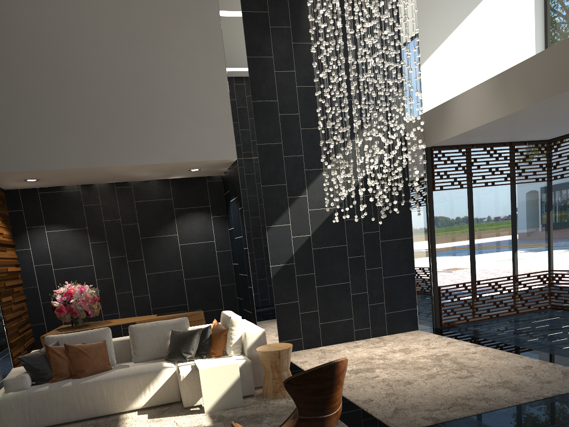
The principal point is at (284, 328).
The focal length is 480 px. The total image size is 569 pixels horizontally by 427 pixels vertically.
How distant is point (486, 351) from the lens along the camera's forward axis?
5991mm

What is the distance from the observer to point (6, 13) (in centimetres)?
557

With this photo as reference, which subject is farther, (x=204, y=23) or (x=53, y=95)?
(x=204, y=23)

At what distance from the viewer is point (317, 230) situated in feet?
23.0

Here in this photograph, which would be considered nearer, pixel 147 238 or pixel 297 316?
pixel 297 316

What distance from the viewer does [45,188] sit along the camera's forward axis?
707 cm

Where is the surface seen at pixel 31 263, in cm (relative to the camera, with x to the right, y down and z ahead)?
(-378, -98, 715)

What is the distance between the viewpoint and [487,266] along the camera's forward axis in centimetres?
792

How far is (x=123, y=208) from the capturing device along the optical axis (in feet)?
24.3

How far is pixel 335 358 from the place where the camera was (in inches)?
253

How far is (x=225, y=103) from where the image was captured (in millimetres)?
6396

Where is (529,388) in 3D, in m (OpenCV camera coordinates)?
(2.31, 0.56, 4.50)

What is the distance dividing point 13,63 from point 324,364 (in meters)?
5.66

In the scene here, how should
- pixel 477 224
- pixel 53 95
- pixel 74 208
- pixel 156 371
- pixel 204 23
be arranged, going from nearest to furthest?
1. pixel 156 371
2. pixel 53 95
3. pixel 204 23
4. pixel 74 208
5. pixel 477 224

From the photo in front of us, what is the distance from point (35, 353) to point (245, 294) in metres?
3.20

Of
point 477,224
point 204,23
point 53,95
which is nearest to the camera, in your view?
point 53,95

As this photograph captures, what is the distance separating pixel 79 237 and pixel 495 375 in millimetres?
6087

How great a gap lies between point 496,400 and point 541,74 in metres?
3.58

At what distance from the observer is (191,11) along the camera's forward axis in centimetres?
613

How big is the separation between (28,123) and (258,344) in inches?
152

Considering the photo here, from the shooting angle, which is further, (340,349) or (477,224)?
(477,224)

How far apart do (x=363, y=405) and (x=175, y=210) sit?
4743 millimetres

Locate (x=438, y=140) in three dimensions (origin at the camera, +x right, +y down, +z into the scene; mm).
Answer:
(2240, -2744, 6985)
